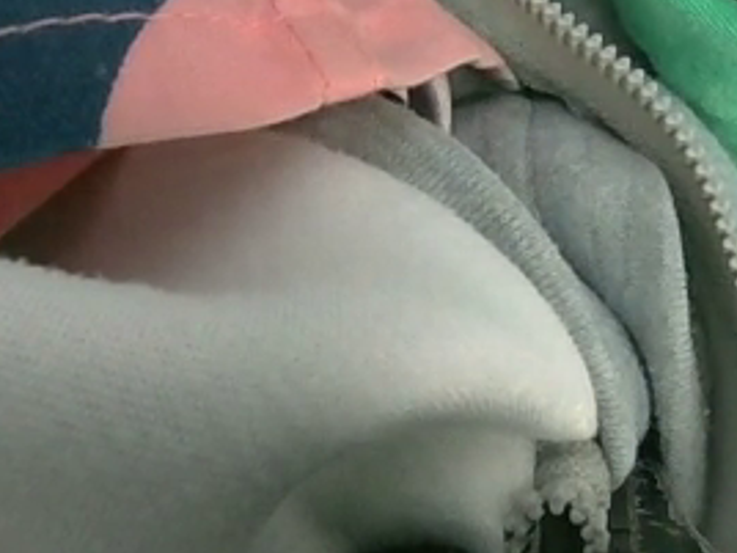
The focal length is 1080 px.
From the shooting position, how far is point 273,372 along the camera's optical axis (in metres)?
0.09

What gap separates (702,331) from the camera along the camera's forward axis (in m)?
0.13

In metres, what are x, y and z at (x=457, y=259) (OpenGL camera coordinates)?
(0.009, 0.002, -0.106)

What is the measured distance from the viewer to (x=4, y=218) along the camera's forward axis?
11.1 cm

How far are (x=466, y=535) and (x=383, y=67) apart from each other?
0.05m

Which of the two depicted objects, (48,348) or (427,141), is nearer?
(48,348)

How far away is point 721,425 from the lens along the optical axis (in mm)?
125

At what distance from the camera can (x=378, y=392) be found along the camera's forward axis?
0.307 feet

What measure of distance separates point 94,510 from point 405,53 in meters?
0.06

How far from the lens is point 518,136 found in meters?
0.14

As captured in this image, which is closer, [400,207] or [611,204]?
[400,207]

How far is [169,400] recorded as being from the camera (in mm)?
92

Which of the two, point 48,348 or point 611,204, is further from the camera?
point 611,204

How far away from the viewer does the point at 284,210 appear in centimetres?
10.7

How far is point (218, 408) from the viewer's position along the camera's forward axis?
92mm

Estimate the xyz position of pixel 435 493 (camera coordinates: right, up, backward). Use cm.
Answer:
(0.6, -2.0, -9.8)

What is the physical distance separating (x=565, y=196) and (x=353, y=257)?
0.130ft

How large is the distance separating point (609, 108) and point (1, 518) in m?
0.09

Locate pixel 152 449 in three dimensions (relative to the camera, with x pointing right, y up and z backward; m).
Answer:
(-0.017, -0.014, -0.092)

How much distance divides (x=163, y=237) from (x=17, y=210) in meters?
0.01
